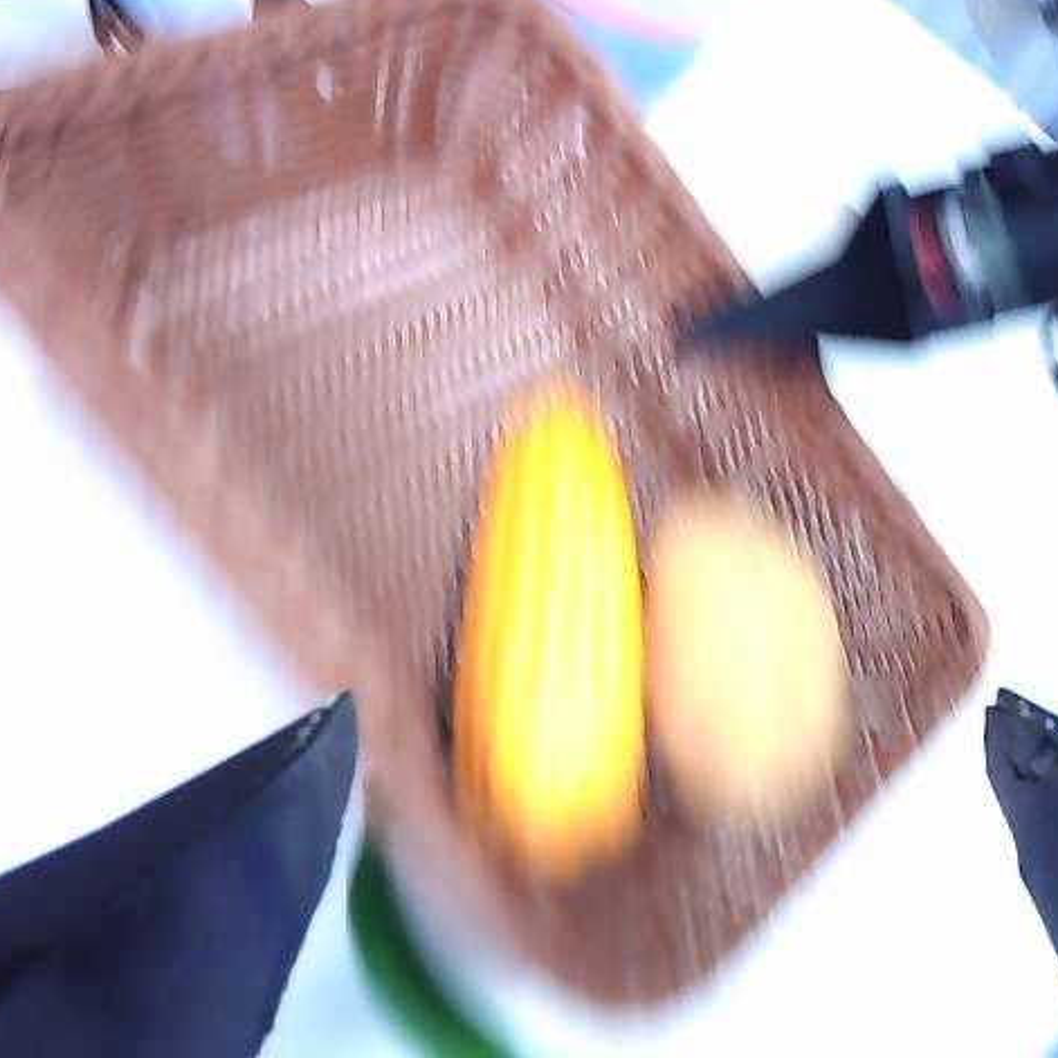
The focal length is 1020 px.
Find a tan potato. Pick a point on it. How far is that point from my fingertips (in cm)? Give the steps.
Where the fingertips would meet: at (674, 726), depth ≈ 13.3 cm
Tan potato: at (744, 643), depth ≈ 31.2 cm
Forward = object depth - fingertip depth = 31.2 - 13.3 = 17.9 cm
Right of the fingertips ≈ 2.1 cm
Down from the fingertips ≈ 1.1 cm
Distance = sqrt(forward^2 + right^2 + down^2) = sqrt(17.9^2 + 2.1^2 + 1.1^2) = 18.1 cm
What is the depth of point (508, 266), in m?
0.40
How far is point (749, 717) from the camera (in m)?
0.31
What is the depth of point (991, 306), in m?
0.29
